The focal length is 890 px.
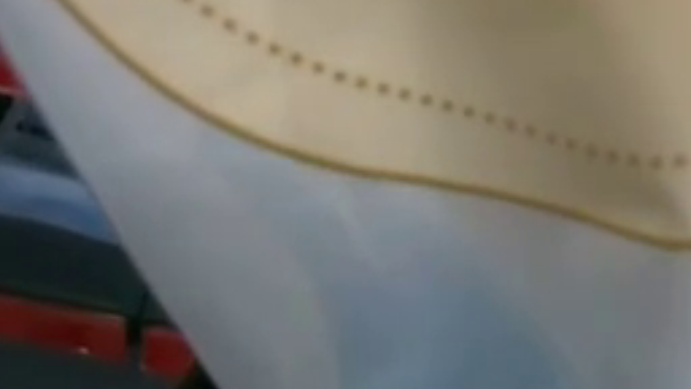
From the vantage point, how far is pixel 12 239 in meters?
0.763

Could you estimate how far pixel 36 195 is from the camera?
2.448ft

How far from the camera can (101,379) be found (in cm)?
110.8

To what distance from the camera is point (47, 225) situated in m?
0.765

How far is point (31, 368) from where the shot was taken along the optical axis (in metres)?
1.115
